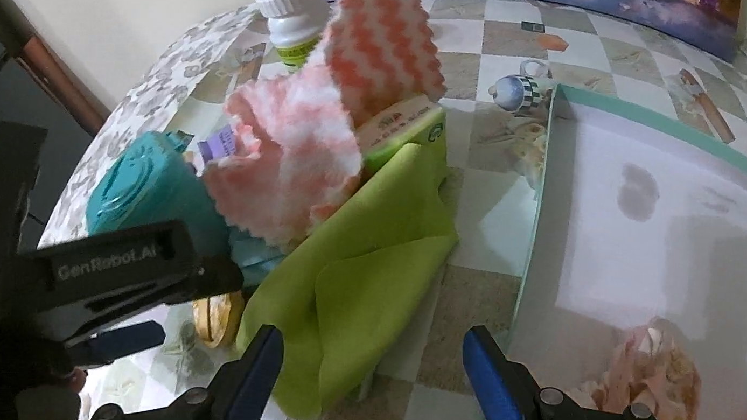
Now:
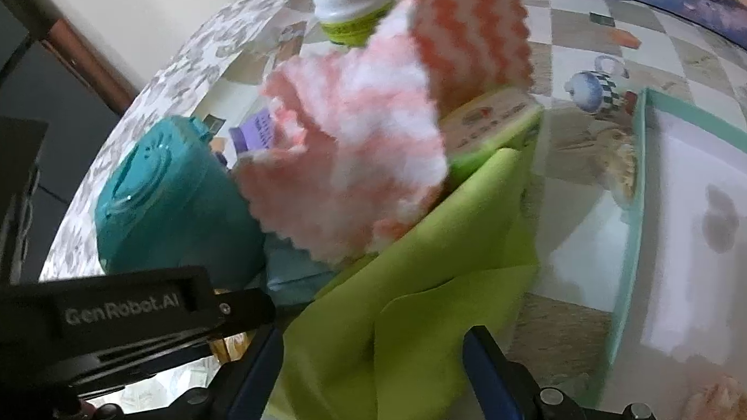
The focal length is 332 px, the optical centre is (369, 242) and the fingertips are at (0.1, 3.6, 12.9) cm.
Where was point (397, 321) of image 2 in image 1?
[332, 283]
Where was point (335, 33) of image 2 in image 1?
[287, 56]
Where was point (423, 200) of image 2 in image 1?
[345, 186]
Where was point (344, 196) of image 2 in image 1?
[289, 190]
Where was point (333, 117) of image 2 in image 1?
[280, 128]
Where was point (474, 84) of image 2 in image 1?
[391, 95]
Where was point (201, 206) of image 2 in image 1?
[177, 204]
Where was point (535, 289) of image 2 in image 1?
[454, 260]
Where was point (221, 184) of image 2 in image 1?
[192, 187]
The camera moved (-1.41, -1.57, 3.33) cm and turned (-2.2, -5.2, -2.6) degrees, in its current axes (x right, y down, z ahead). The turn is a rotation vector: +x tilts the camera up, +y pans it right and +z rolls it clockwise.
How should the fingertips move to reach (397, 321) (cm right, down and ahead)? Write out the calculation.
In image 1: (332, 283)
Lens distortion: small
Without the rotation = (332, 283) rotated by (2.2, 5.2, 2.6) degrees = (361, 269)
Shift in y = 269 - 321 = -52 px
Pixels from centre = 269 - 242 = 27 px
Depth = (focal length * move down - pixels from centre * move ahead) / shift = (332 * (-1.57) - 27 * 3.33) / (-52) = (-521.24 - 89.91) / (-52) = -611.15 / (-52) = 11.8 cm
Right of the camera = (x - centre x) * depth / focal length = (397 - 369) * 11.8 / 332 = 1.0 cm
Down from the camera = (y - centre y) * depth / focal length = (321 - 242) * 11.8 / 332 = 2.8 cm
From the fingertips = (right, down, depth) - fingertips = (1.0, 2.8, 11.8) - (0.1, 3.6, 12.9) = (0.9, -0.8, -1.1) cm
Between the fingers? maybe
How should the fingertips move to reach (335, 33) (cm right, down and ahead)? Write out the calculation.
In image 1: (287, 56)
Lens distortion: too large to triangulate
Depth by eye ~ 20.1 cm
Right of the camera ~ -2.4 cm
Down from the camera ~ -14.8 cm
From the fingertips = (right, down, depth) - fingertips = (-2.4, -14.8, 20.1) - (0.1, 3.6, 12.9) = (-2.5, -18.4, 7.2) cm
Between the fingers? no
